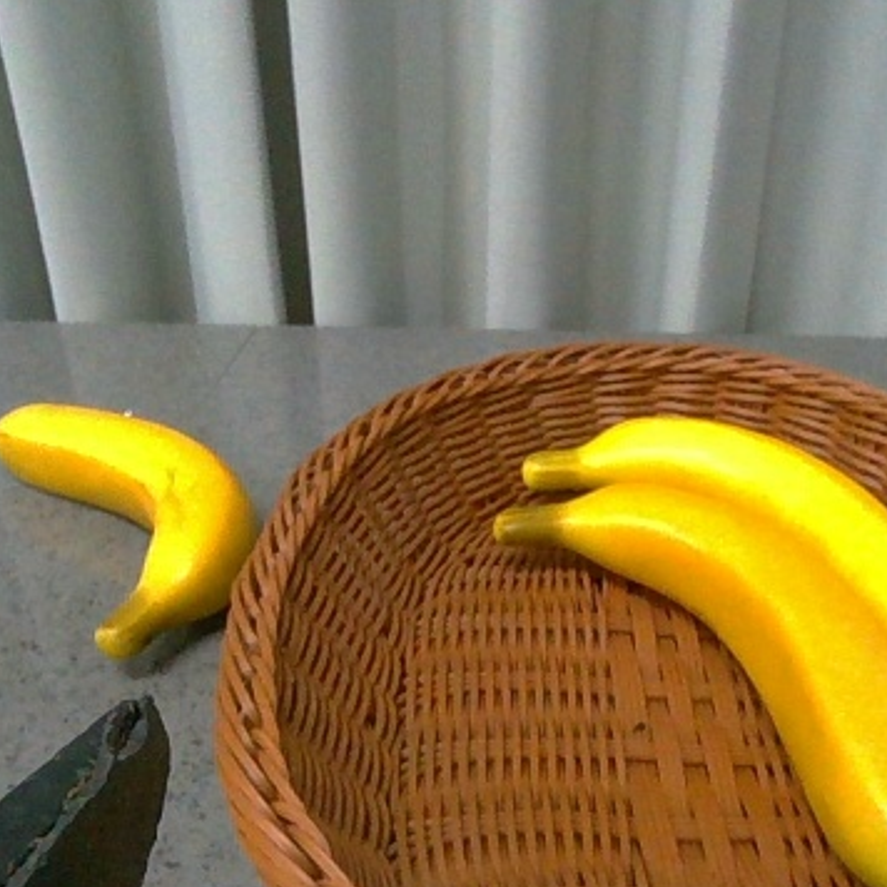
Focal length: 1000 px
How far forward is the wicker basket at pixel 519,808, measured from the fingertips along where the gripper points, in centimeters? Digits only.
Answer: 12.1
